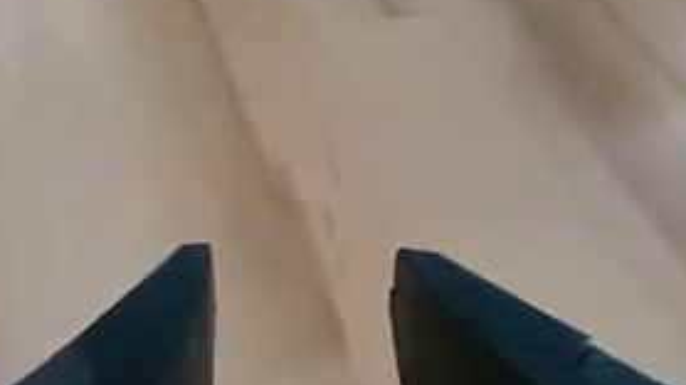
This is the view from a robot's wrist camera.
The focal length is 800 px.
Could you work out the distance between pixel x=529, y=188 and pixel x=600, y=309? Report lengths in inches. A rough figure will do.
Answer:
roughly 2 in
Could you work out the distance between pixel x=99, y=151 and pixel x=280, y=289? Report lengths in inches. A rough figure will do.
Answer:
roughly 3 in
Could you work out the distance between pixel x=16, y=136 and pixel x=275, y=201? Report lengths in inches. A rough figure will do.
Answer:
roughly 4 in
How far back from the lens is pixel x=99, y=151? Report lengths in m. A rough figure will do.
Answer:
0.27 m.
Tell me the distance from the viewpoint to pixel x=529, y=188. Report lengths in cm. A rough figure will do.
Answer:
It's about 28 cm away.
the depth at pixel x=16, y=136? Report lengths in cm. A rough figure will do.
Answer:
Its depth is about 27 cm.
